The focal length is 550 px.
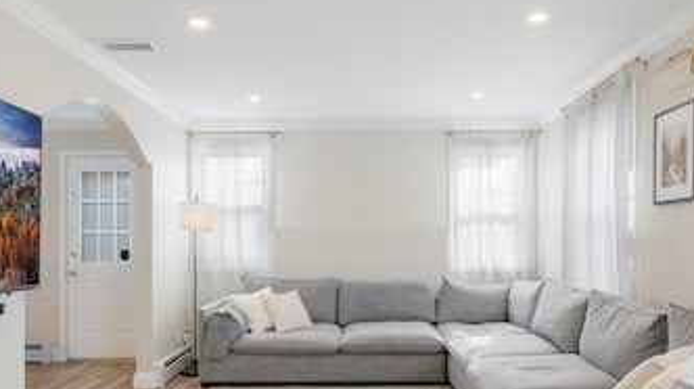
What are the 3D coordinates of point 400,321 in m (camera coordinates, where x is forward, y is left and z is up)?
(5.24, -0.51, -1.24)

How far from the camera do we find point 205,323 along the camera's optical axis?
4664 mm

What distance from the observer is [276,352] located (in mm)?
4589

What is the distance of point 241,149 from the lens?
19.1 ft

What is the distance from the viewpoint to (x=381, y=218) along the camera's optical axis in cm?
581

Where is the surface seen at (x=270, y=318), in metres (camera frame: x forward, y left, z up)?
(4.94, 0.69, -1.15)

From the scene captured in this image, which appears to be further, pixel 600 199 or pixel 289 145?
pixel 289 145

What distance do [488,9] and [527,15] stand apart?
0.27 meters

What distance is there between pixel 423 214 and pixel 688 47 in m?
3.00

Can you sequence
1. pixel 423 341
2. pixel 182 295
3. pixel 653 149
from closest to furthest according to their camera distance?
1. pixel 653 149
2. pixel 423 341
3. pixel 182 295

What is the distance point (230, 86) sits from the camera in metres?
4.69

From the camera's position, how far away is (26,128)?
282 centimetres

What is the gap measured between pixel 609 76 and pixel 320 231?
3.02 metres

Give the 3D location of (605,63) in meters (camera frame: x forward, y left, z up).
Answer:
(4.11, -1.87, 0.93)

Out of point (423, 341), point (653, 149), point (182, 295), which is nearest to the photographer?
point (653, 149)

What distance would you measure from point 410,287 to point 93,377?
3.08 m

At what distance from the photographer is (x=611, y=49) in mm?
3826

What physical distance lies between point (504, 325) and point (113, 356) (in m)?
4.00

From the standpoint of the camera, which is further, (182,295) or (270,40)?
(182,295)

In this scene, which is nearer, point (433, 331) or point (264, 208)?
point (433, 331)

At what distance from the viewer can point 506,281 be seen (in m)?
5.63

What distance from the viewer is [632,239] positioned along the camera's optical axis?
3.71m

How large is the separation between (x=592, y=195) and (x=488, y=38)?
154 cm
